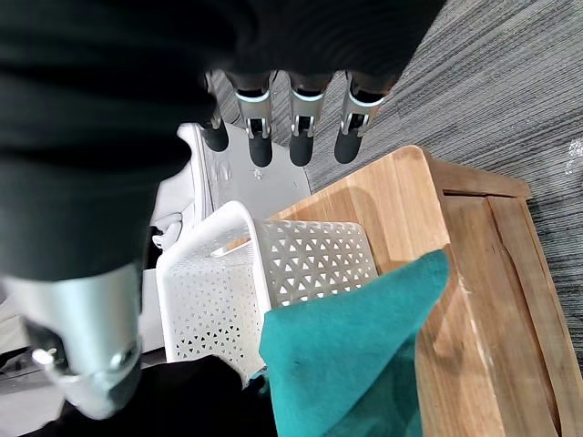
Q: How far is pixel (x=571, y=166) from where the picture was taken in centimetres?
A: around 46.3cm
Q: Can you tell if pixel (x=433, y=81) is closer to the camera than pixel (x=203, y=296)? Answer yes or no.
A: no
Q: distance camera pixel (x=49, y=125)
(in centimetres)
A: around 4.3cm
